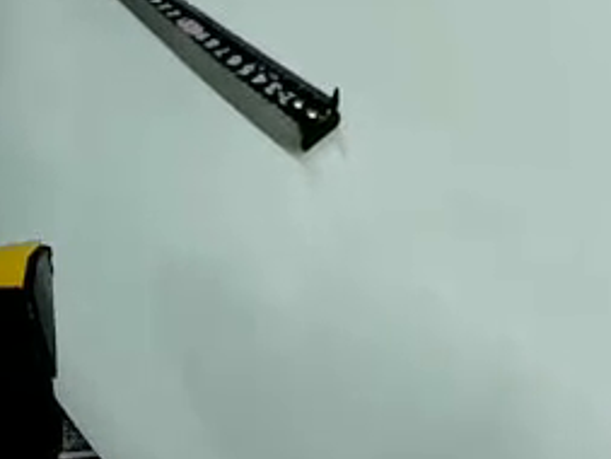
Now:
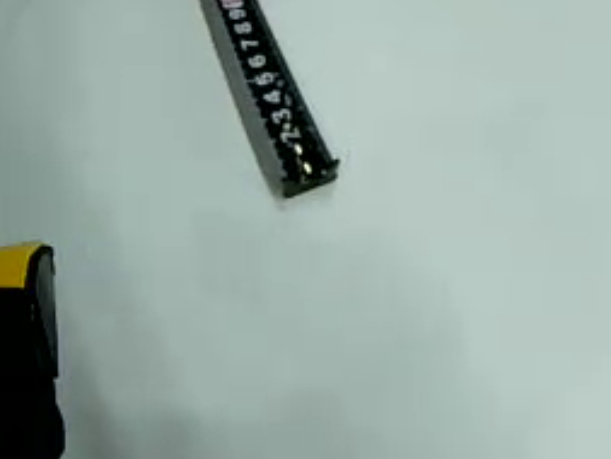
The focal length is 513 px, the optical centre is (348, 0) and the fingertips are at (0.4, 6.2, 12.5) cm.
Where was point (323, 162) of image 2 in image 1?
[324, 104]
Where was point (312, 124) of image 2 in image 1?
[302, 82]
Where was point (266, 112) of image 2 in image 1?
[260, 89]
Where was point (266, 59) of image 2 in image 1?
[242, 56]
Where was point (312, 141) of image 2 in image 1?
[308, 93]
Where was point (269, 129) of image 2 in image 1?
[267, 98]
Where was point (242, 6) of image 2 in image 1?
[204, 29]
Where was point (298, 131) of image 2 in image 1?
[292, 92]
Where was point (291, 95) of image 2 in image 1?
[274, 72]
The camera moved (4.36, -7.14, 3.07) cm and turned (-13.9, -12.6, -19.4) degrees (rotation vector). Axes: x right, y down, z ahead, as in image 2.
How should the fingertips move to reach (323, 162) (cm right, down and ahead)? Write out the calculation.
Same point in image 1: (324, 104)
Lens distortion: small
Corrected for the turn = (324, 104) rotated by (13.9, 12.6, 19.4) degrees = (423, -14)
Shift in y = -14 - 162 = -176 px
Pixels from centre = -14 - 0 = -14 px
Depth = (focal length * move down - pixels from centre * move ahead) / shift = (513 * (-7.14) - (-14) * 3.07) / (-176) = (-3662.82 - (-42.98)) / (-176) = -3619.84 / (-176) = 20.6 cm
Right of the camera ≈ -1.0 cm
Down from the camera ≈ 6.7 cm
Offset = (right, down, depth) - fingertips = (-1.0, 6.7, 20.6) - (0.4, 6.2, 12.5) = (-1.4, 0.5, 8.1) cm
Would closing now pinch that exact spot? no
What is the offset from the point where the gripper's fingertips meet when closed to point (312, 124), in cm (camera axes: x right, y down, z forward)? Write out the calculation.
Same point in image 1: (302, 82)
Lens distortion: small
Corrected for the turn = (302, 82) rotated by (13.9, 12.6, 19.4) degrees = (410, -42)
Shift in y = -42 - 124 = -166 px
Pixels from centre = -42 - 0 = -42 px
Depth = (focal length * move down - pixels from centre * move ahead) / shift = (513 * (-7.14) - (-42) * 3.07) / (-166) = (-3662.82 - (-128.94)) / (-166) = -3533.88 / (-166) = 21.3 cm
Right of the camera ≈ -1.5 cm
Down from the camera ≈ 5.3 cm
Offset = (right, down, depth) - fingertips = (-1.5, 5.3, 21.3) - (0.4, 6.2, 12.5) = (-1.9, -0.9, 8.8) cm
Would closing now pinch that exact spot? no
